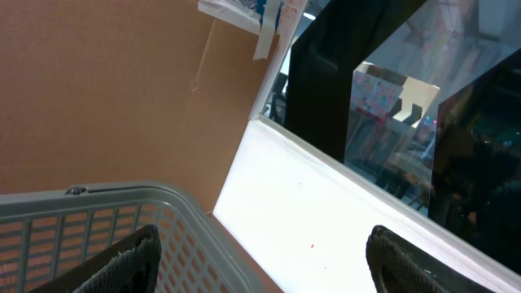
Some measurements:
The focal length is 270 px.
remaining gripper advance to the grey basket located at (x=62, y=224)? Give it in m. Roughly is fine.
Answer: Approximately 0.21 m.
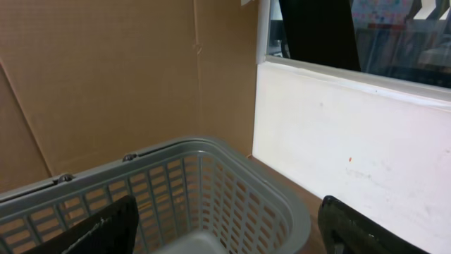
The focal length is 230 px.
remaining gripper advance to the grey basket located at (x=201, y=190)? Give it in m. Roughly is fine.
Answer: Approximately 0.31 m.
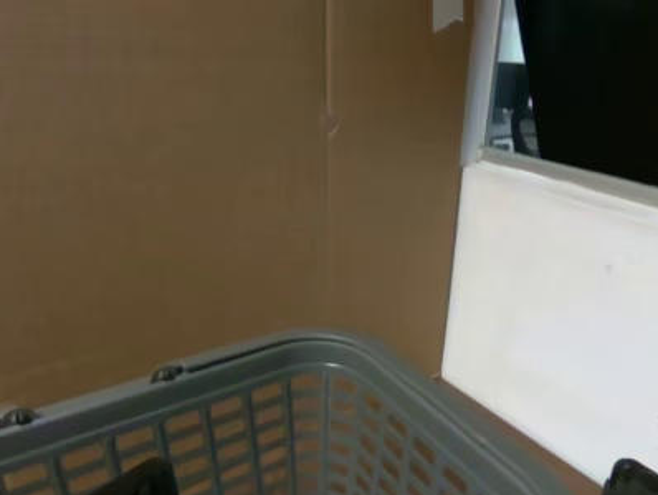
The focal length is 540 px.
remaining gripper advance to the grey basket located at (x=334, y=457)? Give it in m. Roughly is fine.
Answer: Approximately 0.31 m.
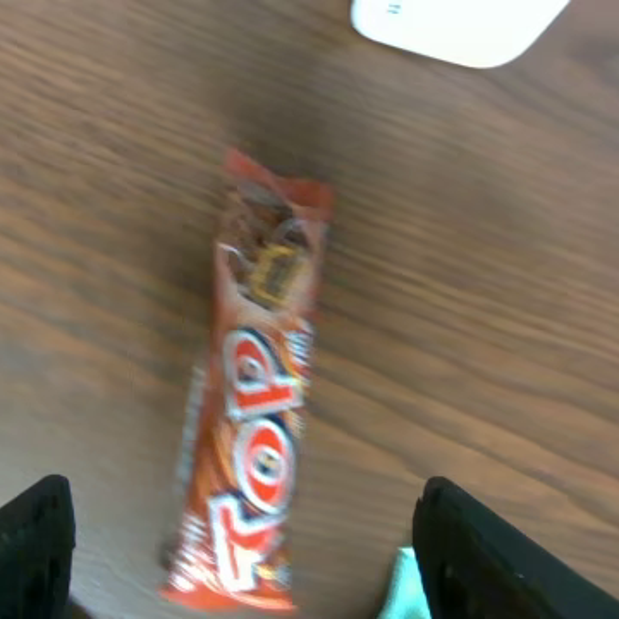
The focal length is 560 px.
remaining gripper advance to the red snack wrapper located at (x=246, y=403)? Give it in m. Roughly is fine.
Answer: Approximately 0.09 m.
